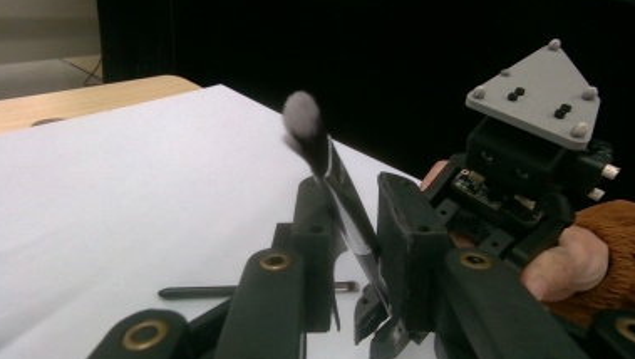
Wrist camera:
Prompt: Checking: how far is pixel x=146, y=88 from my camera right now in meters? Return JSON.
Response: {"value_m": 0.556}

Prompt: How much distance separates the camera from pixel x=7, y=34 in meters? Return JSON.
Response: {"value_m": 1.288}

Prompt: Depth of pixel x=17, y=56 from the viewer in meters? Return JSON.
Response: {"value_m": 1.349}

